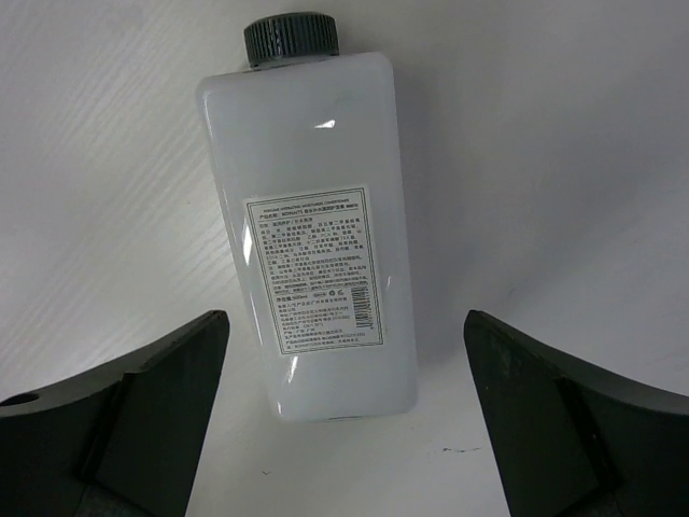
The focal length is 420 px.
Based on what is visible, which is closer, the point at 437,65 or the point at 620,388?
the point at 620,388

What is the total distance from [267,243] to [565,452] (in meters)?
0.129

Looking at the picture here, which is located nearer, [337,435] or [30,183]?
[30,183]

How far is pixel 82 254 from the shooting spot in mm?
229

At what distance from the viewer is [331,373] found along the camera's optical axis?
0.657 feet

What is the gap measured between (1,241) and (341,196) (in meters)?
0.196

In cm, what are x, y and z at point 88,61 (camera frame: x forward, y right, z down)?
(19.2, -12.0, -9.2)

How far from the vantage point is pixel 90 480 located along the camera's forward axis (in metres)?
0.073

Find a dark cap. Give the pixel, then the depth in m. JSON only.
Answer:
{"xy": [292, 37], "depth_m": 0.153}

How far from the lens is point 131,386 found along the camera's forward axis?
8.6 cm

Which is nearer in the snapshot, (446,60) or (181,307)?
(446,60)

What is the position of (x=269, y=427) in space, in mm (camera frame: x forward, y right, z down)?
(272, -51, 106)

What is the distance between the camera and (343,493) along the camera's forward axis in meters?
0.294

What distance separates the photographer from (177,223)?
0.723ft

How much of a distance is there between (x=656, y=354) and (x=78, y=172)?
33.4 cm

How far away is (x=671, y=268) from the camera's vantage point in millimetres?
223

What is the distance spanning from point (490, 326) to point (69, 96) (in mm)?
213

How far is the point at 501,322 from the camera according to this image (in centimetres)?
12.4
